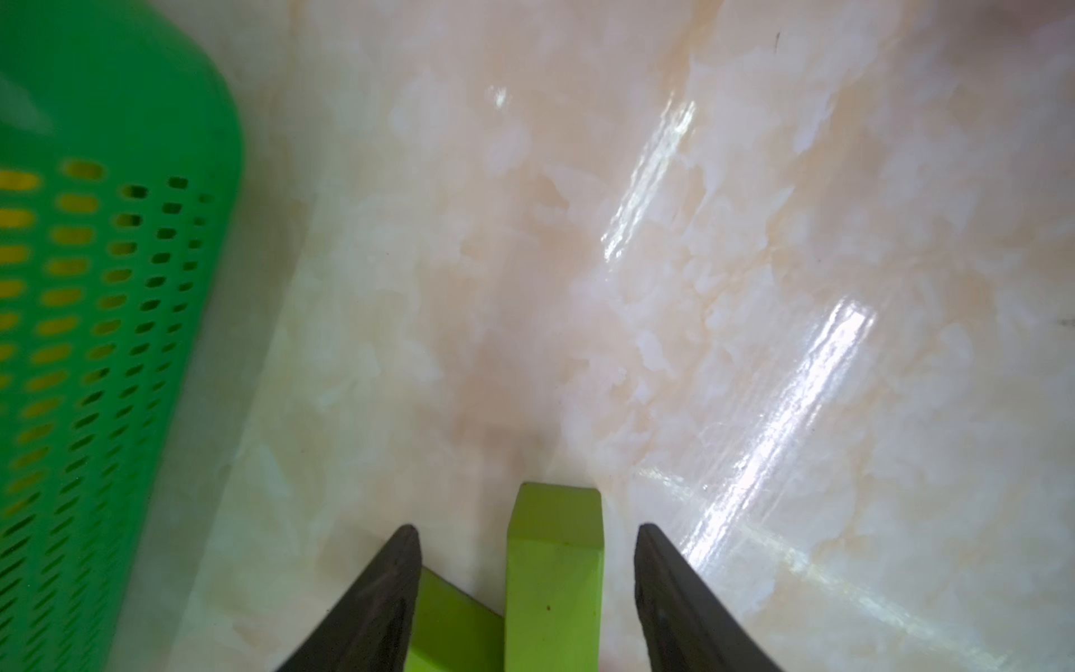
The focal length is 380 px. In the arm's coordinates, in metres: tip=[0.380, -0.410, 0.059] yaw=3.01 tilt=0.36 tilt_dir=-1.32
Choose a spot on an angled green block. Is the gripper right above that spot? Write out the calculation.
Angled green block: pixel (554, 575)
Going straight down, the gripper lands at: (546, 460)
Error right in the image ≈ 0.005 m
Error up in the image ≈ -0.022 m
Image right, in the arm's axes = (cos(yaw), sin(yaw)) = (cos(3.01), sin(3.01)) = (-0.991, 0.131)
Image up, in the arm's axes = (-sin(yaw), cos(yaw)) = (-0.131, -0.991)
Move = error right × image right + error up × image up = 0.005 × (-0.991, 0.131) + (-0.022) × (-0.131, -0.991) = (-0.002, 0.022) m
New position = tip + move = (0.380, -0.410) + (-0.002, 0.022) = (0.378, -0.388) m
Distance to move = √((-0.002)² + 0.022²) = 0.022 m
Lined up (within 0.02 m)? 0.022 ≥ 0.02, so no
